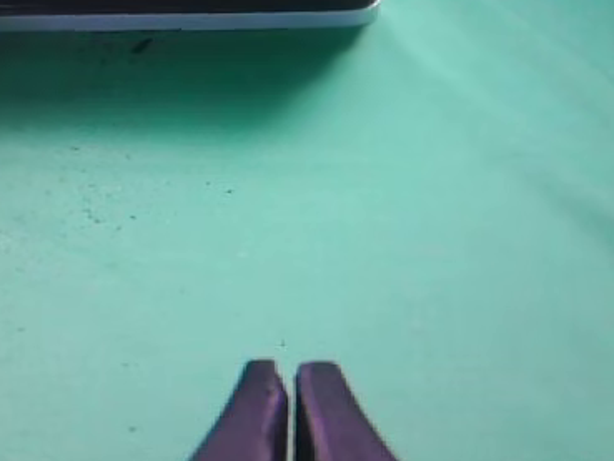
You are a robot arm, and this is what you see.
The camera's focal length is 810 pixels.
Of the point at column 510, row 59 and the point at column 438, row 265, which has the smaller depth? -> point at column 438, row 265
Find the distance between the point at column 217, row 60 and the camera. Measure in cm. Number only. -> 44
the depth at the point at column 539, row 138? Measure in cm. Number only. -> 37
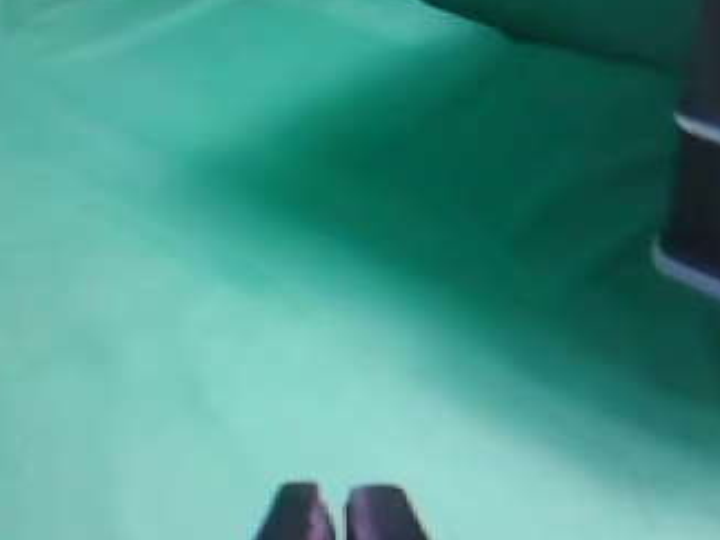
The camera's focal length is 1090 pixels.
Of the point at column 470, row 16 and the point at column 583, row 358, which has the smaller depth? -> point at column 583, row 358
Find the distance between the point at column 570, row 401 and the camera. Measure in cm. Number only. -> 50
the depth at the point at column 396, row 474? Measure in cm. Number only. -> 47
